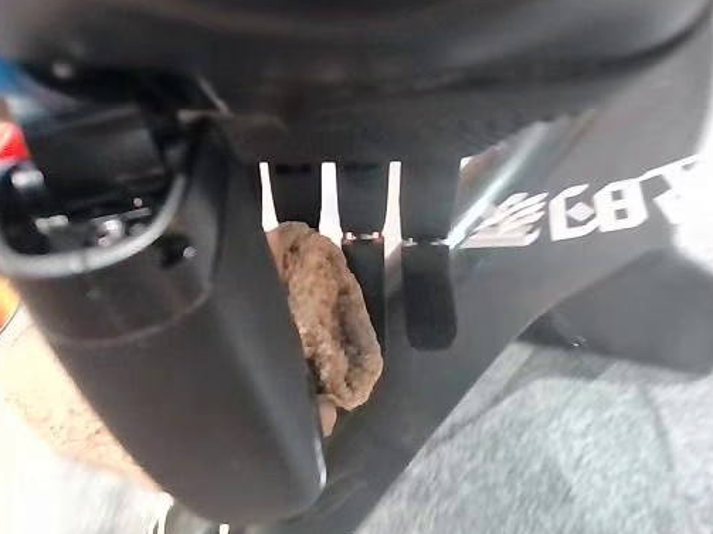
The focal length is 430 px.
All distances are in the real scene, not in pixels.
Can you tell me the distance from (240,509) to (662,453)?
0.145 metres

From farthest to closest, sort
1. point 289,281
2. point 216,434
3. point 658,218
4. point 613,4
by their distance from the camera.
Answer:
1. point 658,218
2. point 289,281
3. point 216,434
4. point 613,4

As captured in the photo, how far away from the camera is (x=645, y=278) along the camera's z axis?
186 millimetres

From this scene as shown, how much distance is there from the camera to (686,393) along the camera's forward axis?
0.163 meters

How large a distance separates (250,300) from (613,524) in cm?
14.7

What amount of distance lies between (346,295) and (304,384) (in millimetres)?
29

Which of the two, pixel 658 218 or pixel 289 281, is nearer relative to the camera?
pixel 289 281

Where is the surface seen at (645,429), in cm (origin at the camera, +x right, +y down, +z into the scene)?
(10.2, 5.8, 15.9)

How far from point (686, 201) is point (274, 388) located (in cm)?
14.7

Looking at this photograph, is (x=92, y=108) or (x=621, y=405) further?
(x=621, y=405)

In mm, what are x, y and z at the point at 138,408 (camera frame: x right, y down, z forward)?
(-35, 23, 65)

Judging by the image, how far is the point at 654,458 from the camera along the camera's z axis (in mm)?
152

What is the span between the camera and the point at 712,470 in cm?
14.4

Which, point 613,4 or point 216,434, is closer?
point 613,4

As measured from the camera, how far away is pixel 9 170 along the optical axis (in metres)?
0.060

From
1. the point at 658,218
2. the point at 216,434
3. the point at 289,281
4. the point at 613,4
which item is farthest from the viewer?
the point at 658,218

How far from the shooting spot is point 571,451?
0.154 metres

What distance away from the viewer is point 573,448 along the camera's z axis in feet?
0.505

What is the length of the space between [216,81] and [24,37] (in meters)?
0.022

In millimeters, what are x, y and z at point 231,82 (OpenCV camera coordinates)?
(-17, -25, 56)

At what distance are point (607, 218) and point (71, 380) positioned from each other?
0.160 metres

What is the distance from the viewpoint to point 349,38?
52 mm

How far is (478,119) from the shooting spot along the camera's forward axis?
0.065 metres
